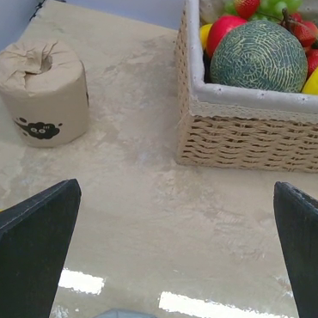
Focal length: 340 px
Input: What's the camera's distance to the tabletop at [128, 142]? A rough figure will do.
Output: 51 cm
Input: the tan roll at [42, 93], width
A rough figure will do.
Output: 10 cm
Input: Let me know the length of the tan roll at [42, 93]. A rough figure will do.
Output: 15 cm
